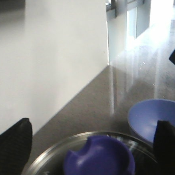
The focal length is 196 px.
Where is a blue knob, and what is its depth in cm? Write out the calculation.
Position in the image: (100, 161)
Edge pixels: (65, 157), (133, 157)
Size in pixels = 133 - 65 = 68 px
Actual size ~ 6.1 cm
Distance from the camera = focal length * actual size / size in pixels = 196 * 6.1 / 68 = 17.6 cm
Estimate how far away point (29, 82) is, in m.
0.443
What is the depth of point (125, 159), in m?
0.176
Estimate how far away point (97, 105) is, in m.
0.572
